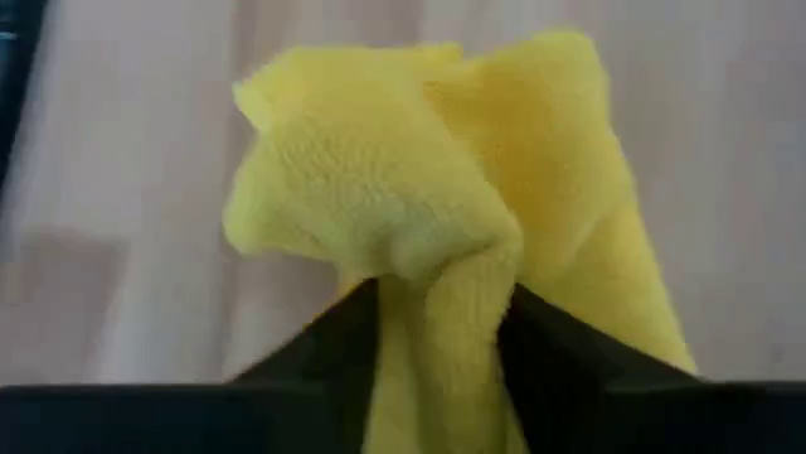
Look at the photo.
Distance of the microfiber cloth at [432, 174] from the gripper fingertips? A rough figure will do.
Something like 4 cm.
